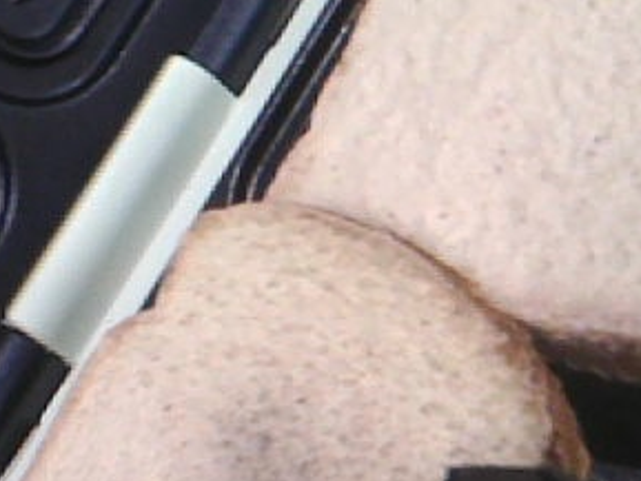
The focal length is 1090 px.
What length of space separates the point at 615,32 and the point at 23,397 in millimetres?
146

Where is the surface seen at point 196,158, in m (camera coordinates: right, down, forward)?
(-0.030, -0.020, 0.262)

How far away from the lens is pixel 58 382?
9.82 inches

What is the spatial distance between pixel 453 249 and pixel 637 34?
4.7 centimetres

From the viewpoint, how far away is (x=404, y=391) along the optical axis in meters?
0.17

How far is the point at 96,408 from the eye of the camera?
0.685 feet

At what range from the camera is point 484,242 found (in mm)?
189

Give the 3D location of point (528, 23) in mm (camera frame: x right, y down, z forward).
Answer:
(38, -40, 208)

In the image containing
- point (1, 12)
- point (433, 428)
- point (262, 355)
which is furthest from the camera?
point (1, 12)

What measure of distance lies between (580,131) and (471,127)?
21mm

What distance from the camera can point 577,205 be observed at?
183mm

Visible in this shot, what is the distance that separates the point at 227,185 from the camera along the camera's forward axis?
256 mm

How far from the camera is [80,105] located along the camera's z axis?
0.25 meters

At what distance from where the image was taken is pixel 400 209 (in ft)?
0.67

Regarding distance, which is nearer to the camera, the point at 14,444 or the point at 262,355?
the point at 262,355

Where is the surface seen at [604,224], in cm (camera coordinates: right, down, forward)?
(4.4, -0.2, 17.9)

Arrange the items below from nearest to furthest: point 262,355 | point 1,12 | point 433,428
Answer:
point 433,428, point 262,355, point 1,12

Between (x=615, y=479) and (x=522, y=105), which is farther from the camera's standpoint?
(x=522, y=105)

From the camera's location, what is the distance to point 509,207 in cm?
19.0

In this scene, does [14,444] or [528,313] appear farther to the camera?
[14,444]

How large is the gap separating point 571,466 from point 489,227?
47 mm

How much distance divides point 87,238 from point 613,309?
12.5 cm

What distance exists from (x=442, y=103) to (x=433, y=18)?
0.02 metres
